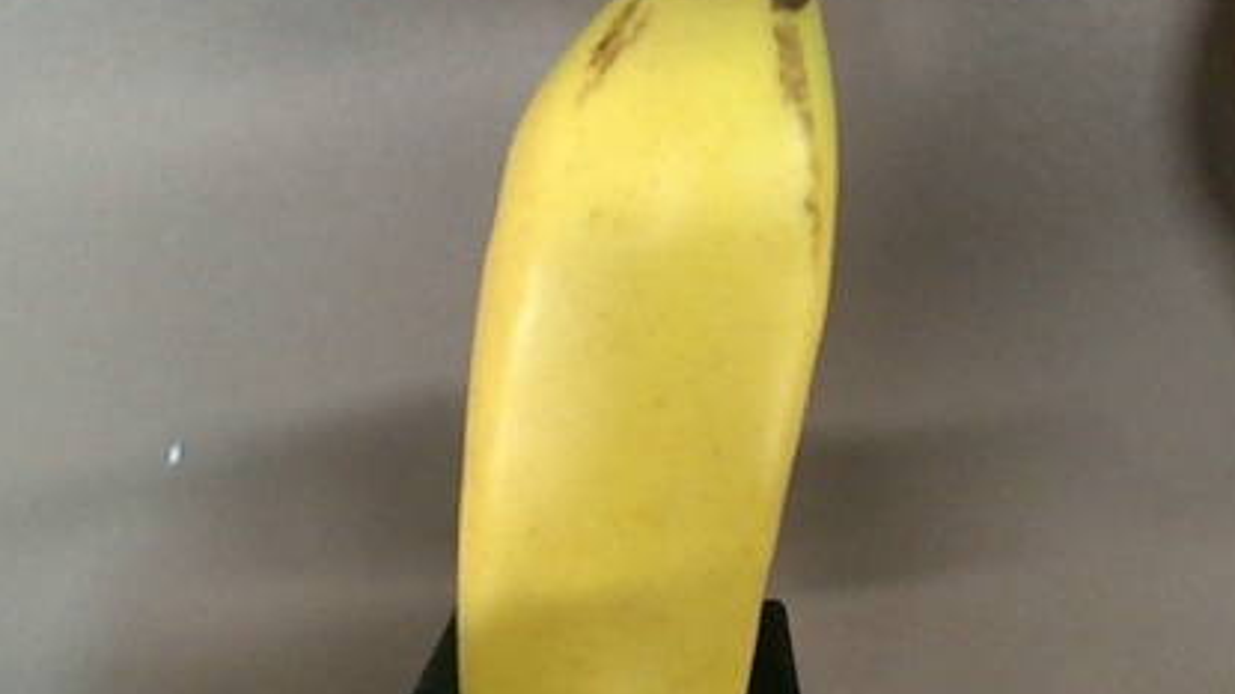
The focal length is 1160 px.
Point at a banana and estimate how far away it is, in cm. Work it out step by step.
Pixel: (656, 290)
Endpoints: (469, 393), (792, 447)
Span in the image = √((792 − 469)² + (447 − 393)²) = 327 px
True span ≈ 3.3 cm
Distance from the camera = focal length × true span / span in the image = 1160 × 3.3 / 327 = 11.7 cm
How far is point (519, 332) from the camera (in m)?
0.11
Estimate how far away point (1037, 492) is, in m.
0.19
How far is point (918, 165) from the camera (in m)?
0.17
